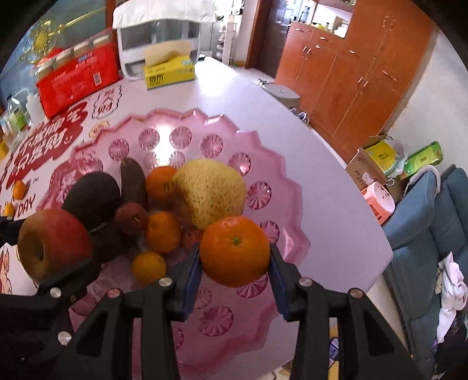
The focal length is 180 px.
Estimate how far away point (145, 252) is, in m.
0.14
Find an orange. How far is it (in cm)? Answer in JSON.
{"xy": [234, 247], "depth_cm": 9.3}
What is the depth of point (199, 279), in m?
0.10
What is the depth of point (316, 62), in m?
1.19
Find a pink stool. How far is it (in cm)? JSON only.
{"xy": [376, 194], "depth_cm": 89.2}
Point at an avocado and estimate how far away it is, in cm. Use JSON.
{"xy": [93, 199], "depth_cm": 12.7}
